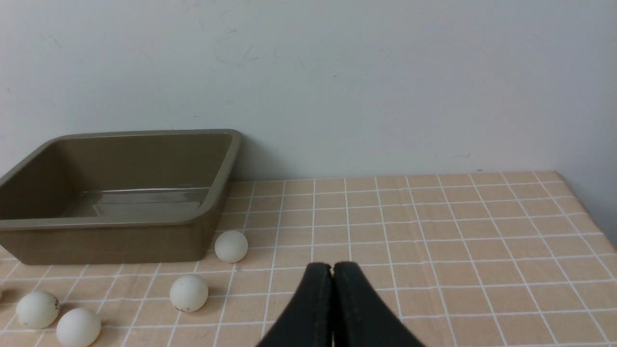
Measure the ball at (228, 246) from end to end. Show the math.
True size ≈ 3.9 cm
Edges: (214, 246), (247, 246)
Size in the image = 247 - 214 = 33 px
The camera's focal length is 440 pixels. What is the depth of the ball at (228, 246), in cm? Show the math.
Depth = focal length × true size / size in the image = 440 × 3.9 / 33 = 52.0 cm
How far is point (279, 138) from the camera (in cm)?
66.9
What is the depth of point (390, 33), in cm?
57.2
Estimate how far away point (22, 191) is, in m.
0.59
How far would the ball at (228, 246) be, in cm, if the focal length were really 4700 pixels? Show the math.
Depth = focal length × true size / size in the image = 4700 × 3.9 / 33 = 555.5 cm
